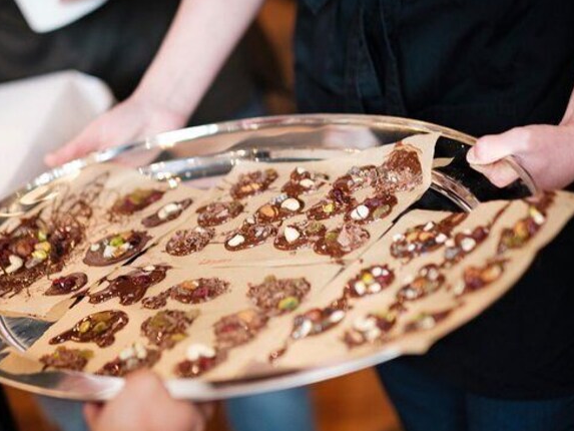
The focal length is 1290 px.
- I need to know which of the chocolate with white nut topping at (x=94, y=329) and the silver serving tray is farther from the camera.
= silver serving tray
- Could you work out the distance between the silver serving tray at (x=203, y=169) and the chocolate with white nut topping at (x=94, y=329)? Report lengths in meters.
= 0.254
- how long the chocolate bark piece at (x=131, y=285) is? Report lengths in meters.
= 0.068
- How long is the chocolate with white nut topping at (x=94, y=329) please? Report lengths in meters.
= 0.063
